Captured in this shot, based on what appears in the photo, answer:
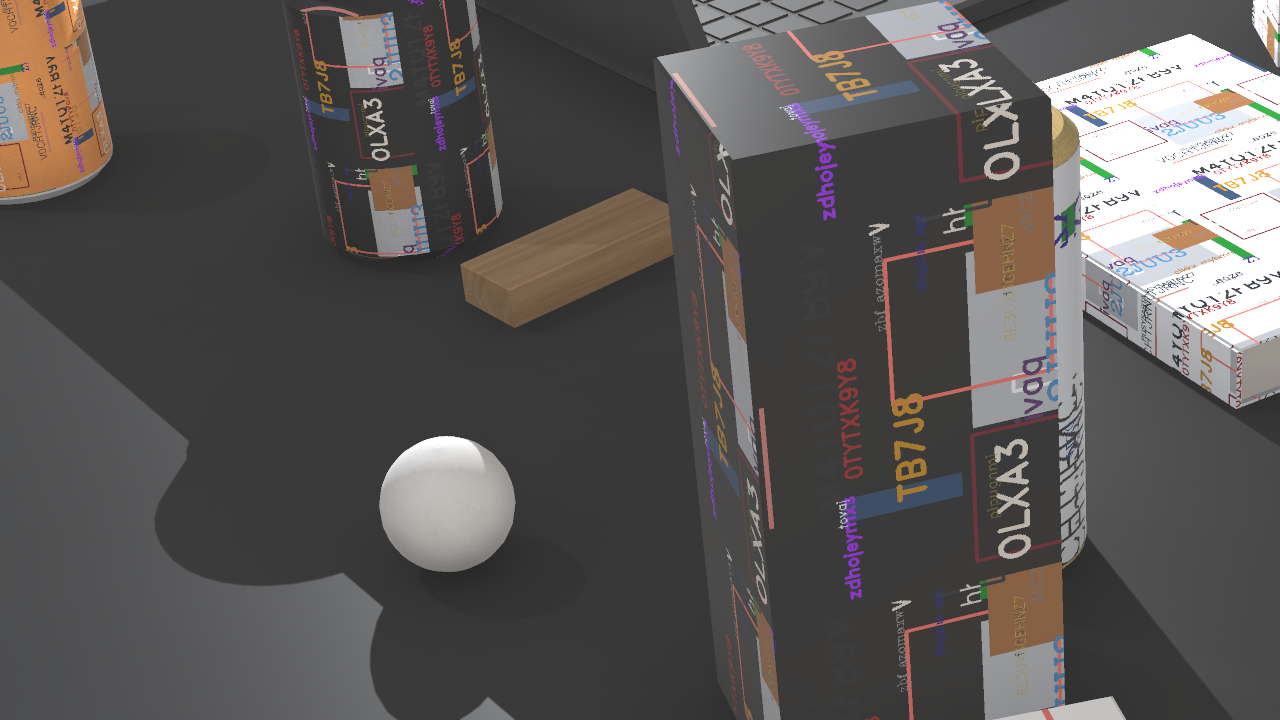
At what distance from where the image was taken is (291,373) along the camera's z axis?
885 mm

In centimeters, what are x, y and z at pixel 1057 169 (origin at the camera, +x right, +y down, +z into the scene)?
(10.8, -4.9, 67.3)

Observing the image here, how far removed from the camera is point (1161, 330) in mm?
830

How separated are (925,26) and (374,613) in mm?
251

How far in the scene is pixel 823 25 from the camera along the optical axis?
62.5 cm

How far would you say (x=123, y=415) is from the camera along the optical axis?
0.87 m

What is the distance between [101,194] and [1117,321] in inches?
16.18

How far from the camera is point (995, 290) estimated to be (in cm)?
59.7

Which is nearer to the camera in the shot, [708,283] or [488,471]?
[708,283]

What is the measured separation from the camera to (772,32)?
106.9cm

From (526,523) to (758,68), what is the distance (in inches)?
8.90

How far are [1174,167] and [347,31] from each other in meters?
0.29

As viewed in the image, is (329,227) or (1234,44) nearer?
(329,227)

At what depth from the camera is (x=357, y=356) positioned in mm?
891

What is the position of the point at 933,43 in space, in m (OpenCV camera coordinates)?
(0.069, -0.074, 0.609)

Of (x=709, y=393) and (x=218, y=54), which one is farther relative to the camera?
(x=218, y=54)

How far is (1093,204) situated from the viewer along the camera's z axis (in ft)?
2.92
